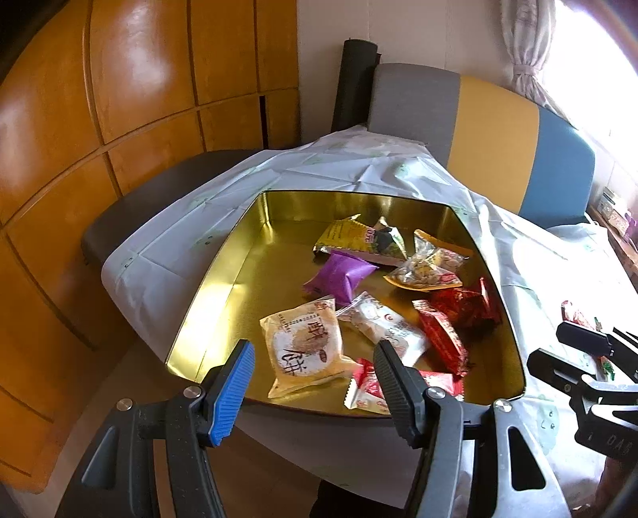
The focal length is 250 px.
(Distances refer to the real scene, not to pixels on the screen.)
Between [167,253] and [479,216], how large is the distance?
52.8 cm

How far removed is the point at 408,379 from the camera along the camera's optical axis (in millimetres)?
83

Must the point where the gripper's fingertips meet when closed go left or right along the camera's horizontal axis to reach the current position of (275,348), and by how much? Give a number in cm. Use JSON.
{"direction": "left", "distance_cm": 3.0}

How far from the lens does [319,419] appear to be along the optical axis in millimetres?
183

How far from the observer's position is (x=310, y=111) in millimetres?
1232

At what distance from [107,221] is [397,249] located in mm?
632

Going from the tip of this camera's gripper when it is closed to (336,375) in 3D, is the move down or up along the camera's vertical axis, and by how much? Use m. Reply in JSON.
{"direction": "down", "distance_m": 0.040}

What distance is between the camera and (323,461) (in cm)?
16.1

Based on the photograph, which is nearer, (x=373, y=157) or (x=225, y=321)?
(x=225, y=321)

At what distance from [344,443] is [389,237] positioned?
8.64 inches

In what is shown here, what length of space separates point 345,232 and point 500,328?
0.203m

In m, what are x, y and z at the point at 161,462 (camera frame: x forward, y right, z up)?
(0.506, -0.490, -0.594)

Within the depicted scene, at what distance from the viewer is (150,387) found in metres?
0.697

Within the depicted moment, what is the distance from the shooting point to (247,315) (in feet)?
0.799

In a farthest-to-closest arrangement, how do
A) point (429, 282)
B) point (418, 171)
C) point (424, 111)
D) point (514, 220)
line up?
point (424, 111), point (418, 171), point (514, 220), point (429, 282)

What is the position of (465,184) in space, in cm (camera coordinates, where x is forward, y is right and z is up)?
(83.1, 63.5, 39.6)

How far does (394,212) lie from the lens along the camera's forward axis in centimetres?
32.5

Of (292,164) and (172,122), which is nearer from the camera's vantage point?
(292,164)

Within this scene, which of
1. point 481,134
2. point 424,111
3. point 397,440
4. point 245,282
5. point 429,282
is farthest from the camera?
point 424,111

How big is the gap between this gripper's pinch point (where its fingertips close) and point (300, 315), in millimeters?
87

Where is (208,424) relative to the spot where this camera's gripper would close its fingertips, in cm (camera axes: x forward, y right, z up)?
(-6.7, -3.3, -1.2)

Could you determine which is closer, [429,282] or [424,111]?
[429,282]

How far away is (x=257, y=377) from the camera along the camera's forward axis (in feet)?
0.651

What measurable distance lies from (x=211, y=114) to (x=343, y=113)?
60.8cm

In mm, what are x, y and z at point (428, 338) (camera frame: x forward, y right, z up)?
(194, 101, -53)

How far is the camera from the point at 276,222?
357 mm

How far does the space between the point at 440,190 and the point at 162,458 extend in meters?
1.077
